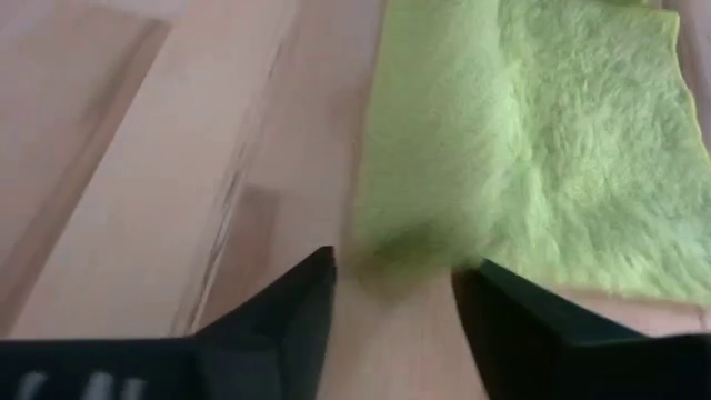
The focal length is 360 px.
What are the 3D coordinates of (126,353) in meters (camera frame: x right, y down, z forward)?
(-0.023, 0.015, 0.035)

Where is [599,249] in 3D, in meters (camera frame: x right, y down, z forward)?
(0.078, 0.016, 0.116)

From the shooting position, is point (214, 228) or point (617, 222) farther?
point (617, 222)

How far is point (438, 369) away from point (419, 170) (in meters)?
0.058

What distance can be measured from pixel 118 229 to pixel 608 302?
5.73 inches

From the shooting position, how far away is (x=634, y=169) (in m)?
0.128

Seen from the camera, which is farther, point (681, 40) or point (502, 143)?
point (681, 40)

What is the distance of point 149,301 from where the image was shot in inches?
3.56

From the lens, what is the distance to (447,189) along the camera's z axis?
4.49 inches

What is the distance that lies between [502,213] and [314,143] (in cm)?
6.4

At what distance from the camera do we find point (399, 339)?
98 millimetres

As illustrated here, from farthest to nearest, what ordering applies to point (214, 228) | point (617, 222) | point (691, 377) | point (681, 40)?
point (681, 40)
point (617, 222)
point (214, 228)
point (691, 377)

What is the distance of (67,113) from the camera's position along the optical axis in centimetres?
10.7

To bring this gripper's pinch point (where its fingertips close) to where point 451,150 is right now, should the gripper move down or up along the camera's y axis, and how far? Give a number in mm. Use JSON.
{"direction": "up", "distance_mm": 35}

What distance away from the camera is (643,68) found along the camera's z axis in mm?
144

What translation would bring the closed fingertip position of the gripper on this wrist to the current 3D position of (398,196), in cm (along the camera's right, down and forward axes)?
(0.2, -2.0, 0.2)

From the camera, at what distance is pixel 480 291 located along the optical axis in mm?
84

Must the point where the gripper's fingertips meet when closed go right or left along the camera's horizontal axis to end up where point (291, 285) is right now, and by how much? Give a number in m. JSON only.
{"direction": "left", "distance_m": 0.025}

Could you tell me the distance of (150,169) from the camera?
0.104m

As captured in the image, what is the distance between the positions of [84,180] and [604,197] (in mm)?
162

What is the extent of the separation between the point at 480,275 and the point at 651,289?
72 mm

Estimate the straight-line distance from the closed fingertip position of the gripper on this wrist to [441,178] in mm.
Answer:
31

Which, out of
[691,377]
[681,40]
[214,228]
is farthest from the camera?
[681,40]

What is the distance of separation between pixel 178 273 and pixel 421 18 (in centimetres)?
12.4

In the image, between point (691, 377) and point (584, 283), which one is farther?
point (584, 283)

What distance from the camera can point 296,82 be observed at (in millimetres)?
122

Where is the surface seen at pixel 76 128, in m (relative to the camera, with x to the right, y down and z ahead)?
(-0.084, -0.022, 0.106)
